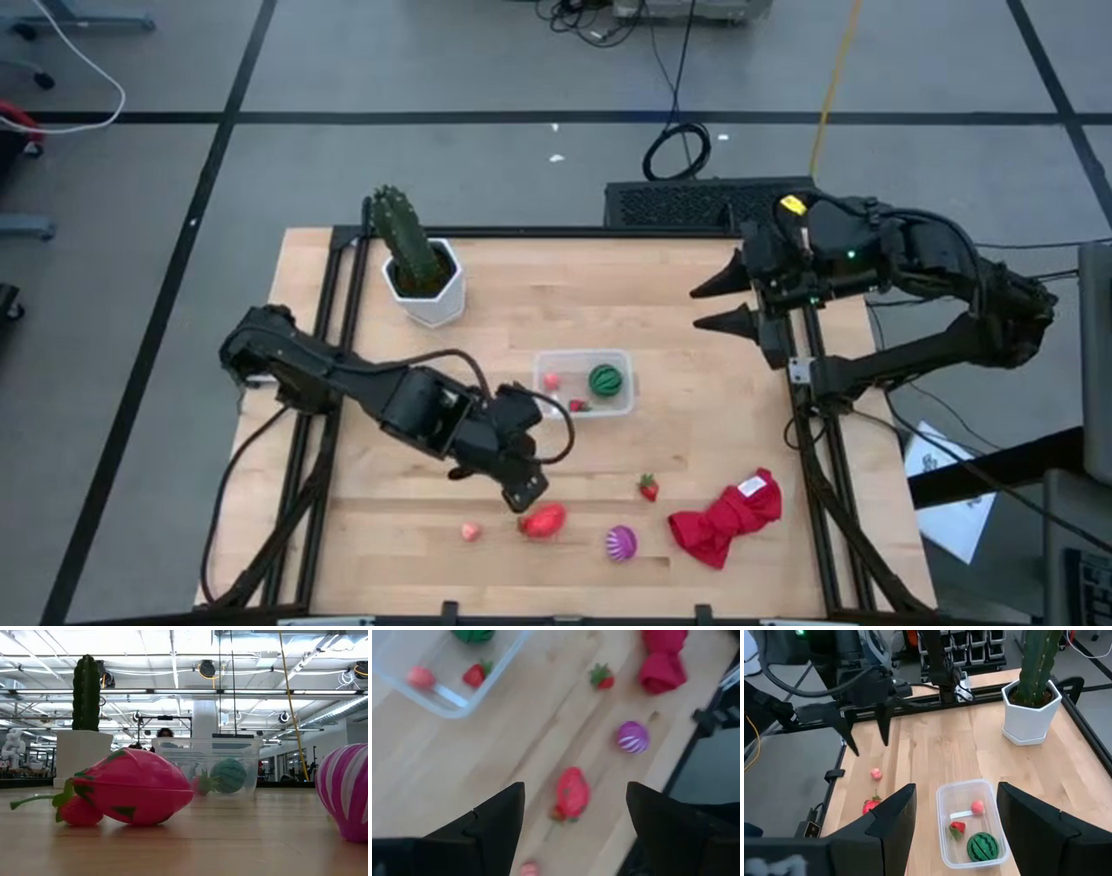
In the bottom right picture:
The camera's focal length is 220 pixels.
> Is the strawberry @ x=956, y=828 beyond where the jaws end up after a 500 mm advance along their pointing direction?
No.
